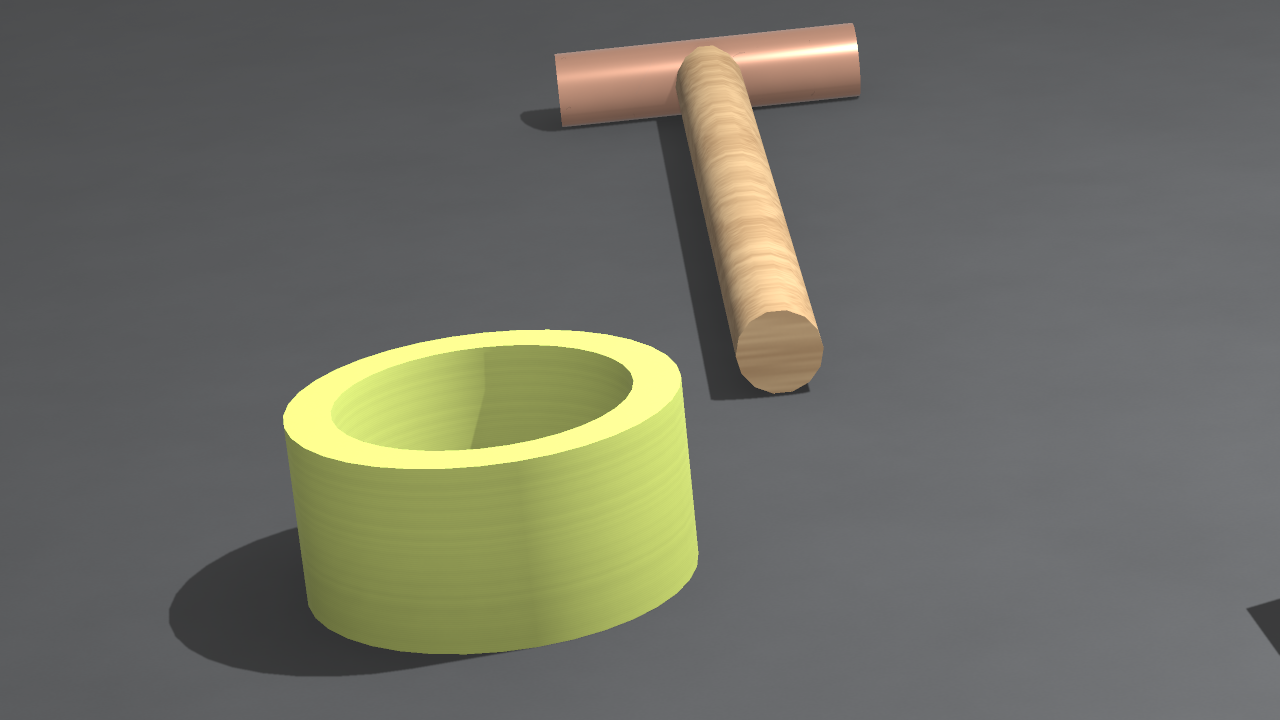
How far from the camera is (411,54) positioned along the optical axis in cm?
143.0

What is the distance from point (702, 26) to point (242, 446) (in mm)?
470

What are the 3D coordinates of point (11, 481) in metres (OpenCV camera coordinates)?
(-0.177, 0.034, 0.999)

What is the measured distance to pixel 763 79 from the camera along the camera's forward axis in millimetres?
1288

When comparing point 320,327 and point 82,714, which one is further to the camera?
point 320,327

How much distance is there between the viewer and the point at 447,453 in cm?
84.7

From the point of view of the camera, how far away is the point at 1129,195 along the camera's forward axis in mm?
1154

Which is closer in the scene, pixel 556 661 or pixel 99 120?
pixel 556 661

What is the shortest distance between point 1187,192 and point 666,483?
0.34 metres

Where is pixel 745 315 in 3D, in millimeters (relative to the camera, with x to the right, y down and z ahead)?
(30, -13, 1005)

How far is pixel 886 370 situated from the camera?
101.6cm

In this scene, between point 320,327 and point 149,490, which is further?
point 320,327

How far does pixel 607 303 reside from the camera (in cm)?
110.0

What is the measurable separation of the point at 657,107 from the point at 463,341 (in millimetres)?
381

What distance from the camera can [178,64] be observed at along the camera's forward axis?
145.2 cm

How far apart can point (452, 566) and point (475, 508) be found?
0.64 inches

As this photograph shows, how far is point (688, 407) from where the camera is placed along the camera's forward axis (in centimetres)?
100.3

